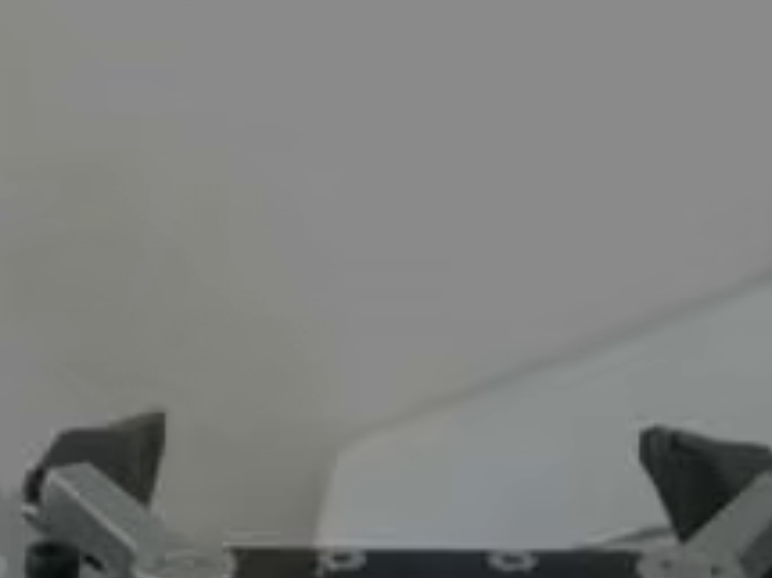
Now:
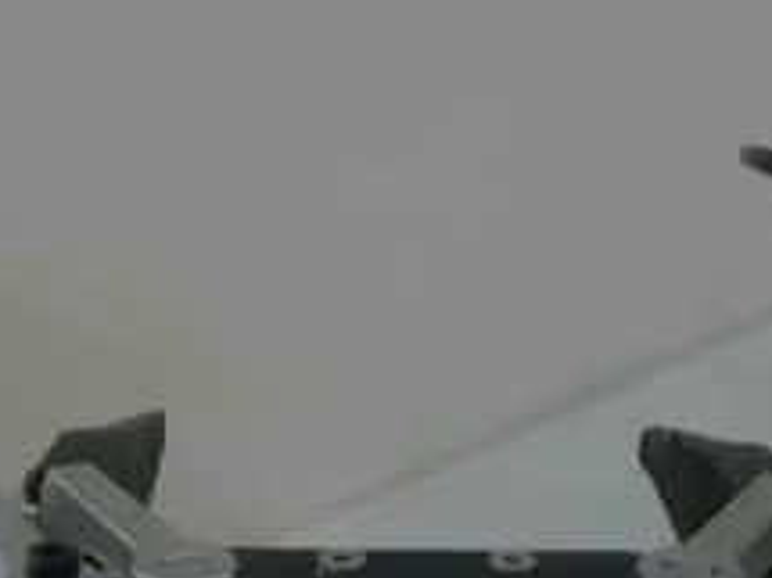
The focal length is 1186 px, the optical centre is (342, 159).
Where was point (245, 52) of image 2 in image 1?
out of view
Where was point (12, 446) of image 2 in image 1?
[100, 337]
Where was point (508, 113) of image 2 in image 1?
[595, 37]
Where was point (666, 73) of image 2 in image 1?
[753, 5]
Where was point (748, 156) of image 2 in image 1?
out of view
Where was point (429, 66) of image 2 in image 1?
out of view
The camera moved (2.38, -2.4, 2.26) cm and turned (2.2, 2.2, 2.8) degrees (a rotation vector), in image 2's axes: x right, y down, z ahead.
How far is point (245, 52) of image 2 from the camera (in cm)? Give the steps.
Same point in image 1: out of view, so can't triangulate
Estimated depth ≈ 65.2 cm
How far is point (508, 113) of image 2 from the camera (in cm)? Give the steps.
Same point in image 1: (595, 37)
Lens distortion: small
Corrected for the turn = (595, 37) rotated by (-2.2, -2.2, -2.8) degrees = (542, 73)
Parallax in y = 73 - 113 = -40 px
Pixels from centre = 73 - 159 = -86 px
Depth = (focal length · move down - pixels from centre · move ahead) / parallax = (1186 · (-2.4) - (-86) · 2.26) / (-40) = (-2846.4 - (-194.36)) / (-40) = -2652.04 / (-40) = 66.3 cm
